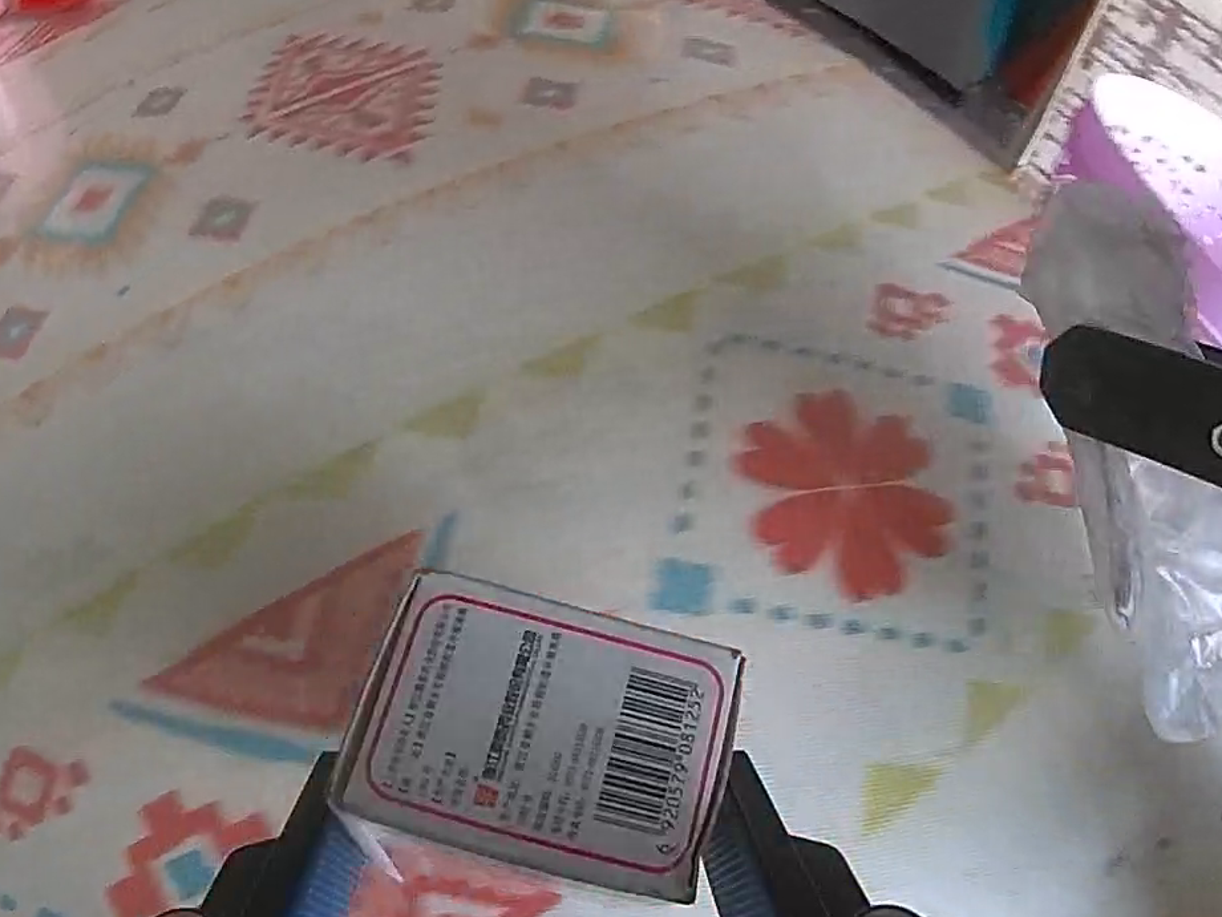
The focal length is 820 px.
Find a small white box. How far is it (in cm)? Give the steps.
Position in the image: (522, 728)
Edges: (367, 687), (722, 783)
Span in pixels = sqrt((722 - 367)^2 + (783 - 687)^2) = 368 px
Actual span: about 4.6 cm
Depth = focal length * actual span / span in pixels = 820 * 4.6 / 368 = 10.2 cm
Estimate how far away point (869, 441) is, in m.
0.184
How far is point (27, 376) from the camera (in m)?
0.192
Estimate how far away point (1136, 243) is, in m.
0.110
